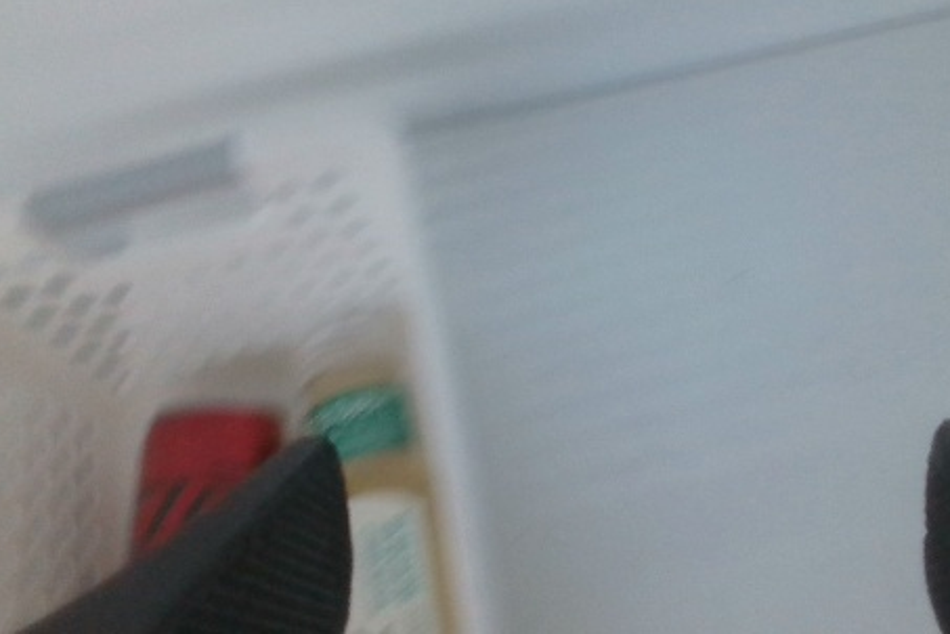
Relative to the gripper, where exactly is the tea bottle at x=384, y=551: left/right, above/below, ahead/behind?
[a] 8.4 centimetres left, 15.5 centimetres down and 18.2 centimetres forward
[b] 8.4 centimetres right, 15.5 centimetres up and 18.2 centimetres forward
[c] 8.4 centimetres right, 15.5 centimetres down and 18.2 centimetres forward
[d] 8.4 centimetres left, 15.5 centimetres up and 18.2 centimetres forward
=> [a] 8.4 centimetres left, 15.5 centimetres down and 18.2 centimetres forward
